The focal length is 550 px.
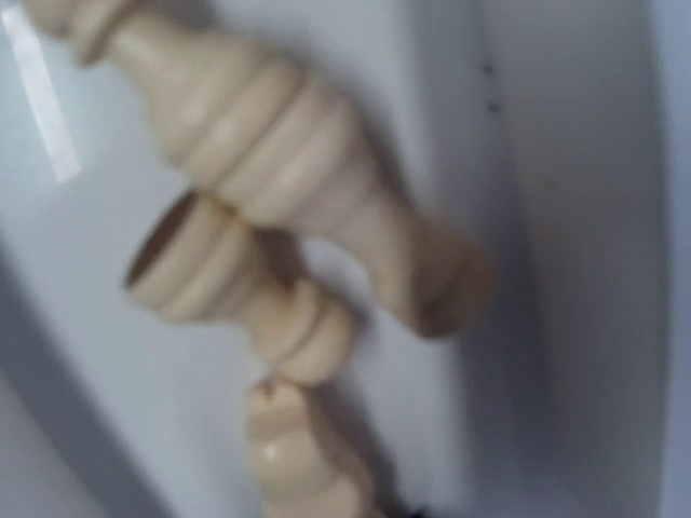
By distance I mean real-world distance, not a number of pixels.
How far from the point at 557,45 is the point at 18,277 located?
7.4 centimetres

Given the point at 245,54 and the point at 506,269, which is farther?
the point at 506,269

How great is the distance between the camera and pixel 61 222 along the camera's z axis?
6.3 centimetres

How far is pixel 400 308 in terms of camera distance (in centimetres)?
6.1

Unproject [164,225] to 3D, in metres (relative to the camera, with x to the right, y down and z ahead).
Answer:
(-0.019, -0.004, 0.059)

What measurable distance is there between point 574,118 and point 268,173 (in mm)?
41

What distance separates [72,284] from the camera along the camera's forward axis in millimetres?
66

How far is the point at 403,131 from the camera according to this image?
0.206 ft

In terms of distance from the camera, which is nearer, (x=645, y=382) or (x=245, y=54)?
(x=245, y=54)

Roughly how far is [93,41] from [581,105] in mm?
56

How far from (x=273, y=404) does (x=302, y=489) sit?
13 mm

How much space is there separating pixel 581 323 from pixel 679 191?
0.080ft

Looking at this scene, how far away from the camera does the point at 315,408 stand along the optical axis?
7.4 centimetres

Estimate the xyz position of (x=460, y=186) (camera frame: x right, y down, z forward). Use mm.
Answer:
(15, -9, 66)

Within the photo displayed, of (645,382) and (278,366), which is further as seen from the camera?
(645,382)

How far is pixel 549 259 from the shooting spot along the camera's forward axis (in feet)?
0.24

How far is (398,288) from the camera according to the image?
0.06 m

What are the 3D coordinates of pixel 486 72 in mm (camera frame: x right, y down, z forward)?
(17, -22, 61)

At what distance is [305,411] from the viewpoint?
0.07 meters

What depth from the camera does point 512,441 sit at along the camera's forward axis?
0.09m

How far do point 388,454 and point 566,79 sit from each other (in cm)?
6.1
